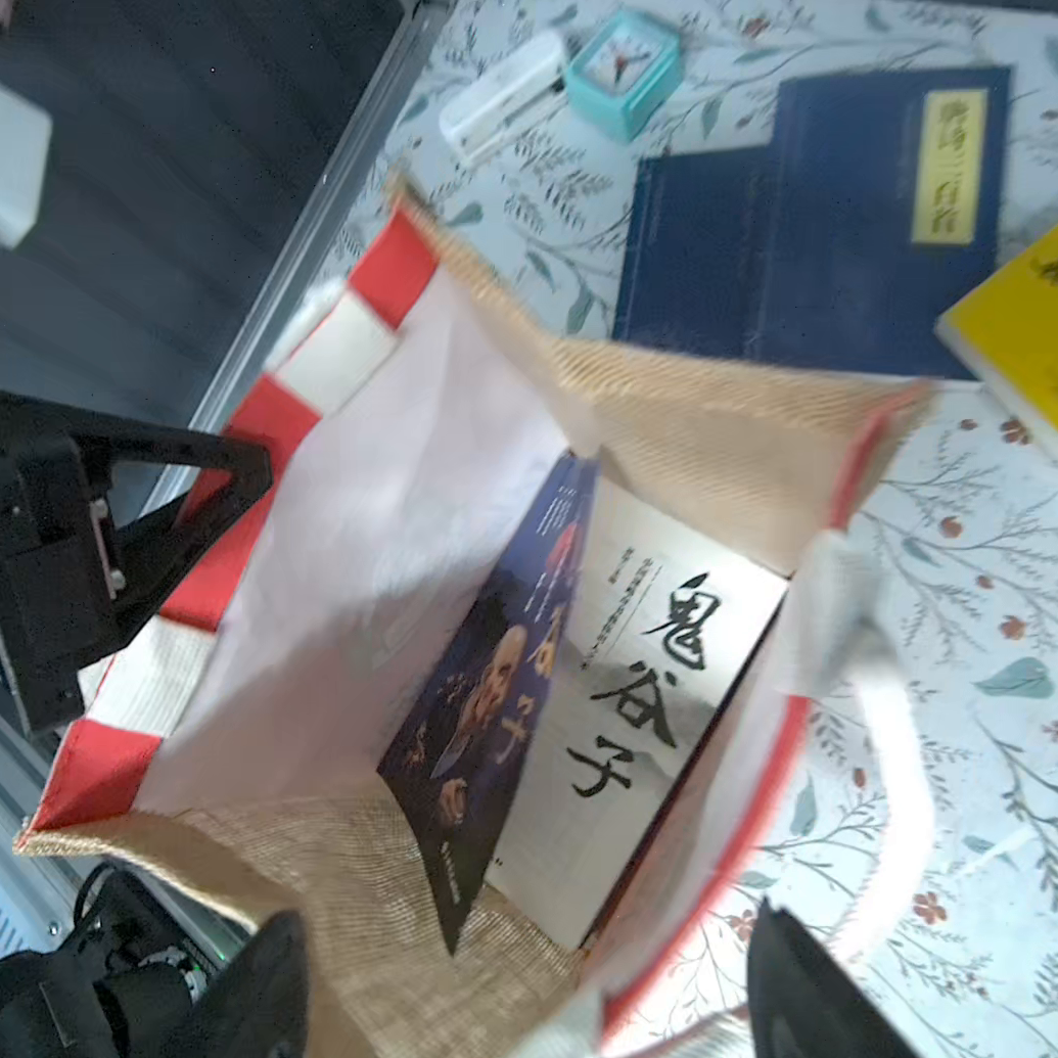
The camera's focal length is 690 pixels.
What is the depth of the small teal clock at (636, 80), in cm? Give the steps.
Real size ≈ 7.1 cm
Opposite edges: (589, 42), (663, 102)
Apparent size = √((663 - 589)² + (102 - 42)²) = 95 px
Distance = focal length · real size / apparent size = 690 · 7.1 / 95 = 51.6 cm
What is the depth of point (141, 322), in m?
0.541
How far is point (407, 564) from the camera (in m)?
0.313
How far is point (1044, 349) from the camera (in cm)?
36.3
